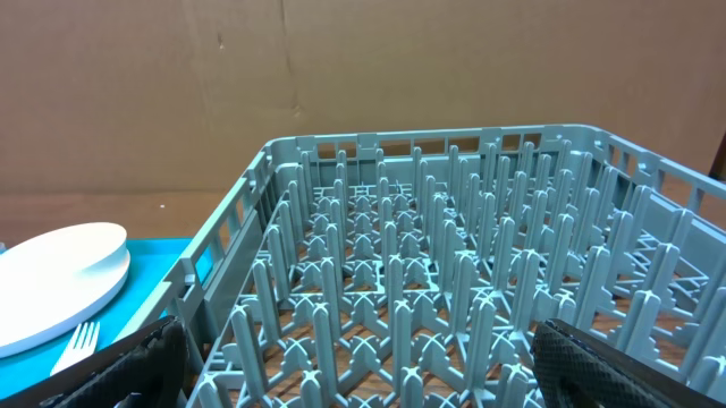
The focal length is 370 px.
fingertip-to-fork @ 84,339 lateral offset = 250 mm left.
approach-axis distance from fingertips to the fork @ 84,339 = 175 mm.
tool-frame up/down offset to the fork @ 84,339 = 179 mm down.
